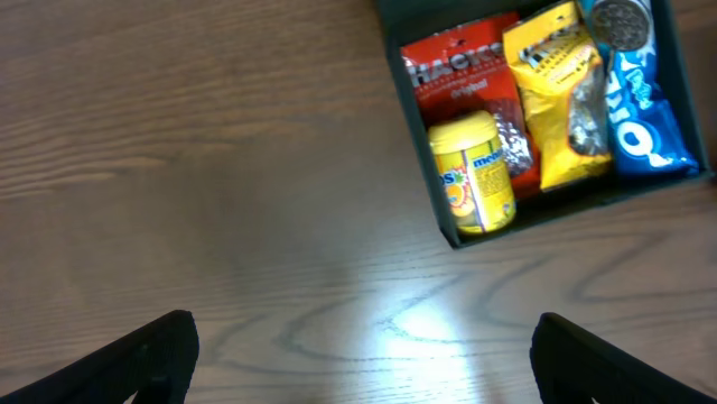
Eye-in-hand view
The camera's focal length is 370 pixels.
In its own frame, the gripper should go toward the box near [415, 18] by 4.1 centimeters to the right and 7.6 centimeters up.
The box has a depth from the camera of 27.7 centimeters.
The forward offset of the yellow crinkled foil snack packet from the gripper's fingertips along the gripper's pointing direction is 24.6 centimeters.
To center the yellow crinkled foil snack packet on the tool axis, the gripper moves 15.8 centimeters to the right and 4.6 centimeters up.
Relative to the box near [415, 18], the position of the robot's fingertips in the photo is lower.
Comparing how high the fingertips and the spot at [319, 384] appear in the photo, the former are higher.
